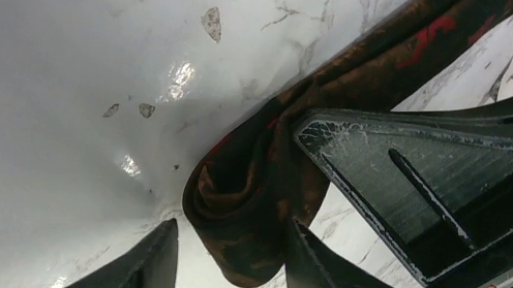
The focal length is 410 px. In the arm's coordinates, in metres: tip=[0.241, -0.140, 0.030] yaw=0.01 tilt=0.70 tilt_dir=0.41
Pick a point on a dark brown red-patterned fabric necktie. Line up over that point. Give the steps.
Dark brown red-patterned fabric necktie: pixel (254, 182)
Where the gripper would land: (230, 229)
Error right in the picture ~ 0.013 m
Error up in the picture ~ 0.015 m
Picture right, in the arm's axes = (cos(yaw), sin(yaw)) = (cos(0.01), sin(0.01)) = (1.000, 0.010)
Picture up, in the arm's axes = (-sin(yaw), cos(yaw)) = (-0.010, 1.000)
Move = error right * picture right + error up * picture up = 0.013 * (1.000, 0.010) + 0.015 * (-0.010, 1.000) = (0.013, 0.015) m
New position = tip + move = (0.241, -0.140) + (0.013, 0.015) = (0.254, -0.125) m
Length of the move = sqrt(0.013**2 + 0.015**2) = 0.01985 m
Lined up before moving (within 0.02 m)? 0.01985 < 0.02, so yes
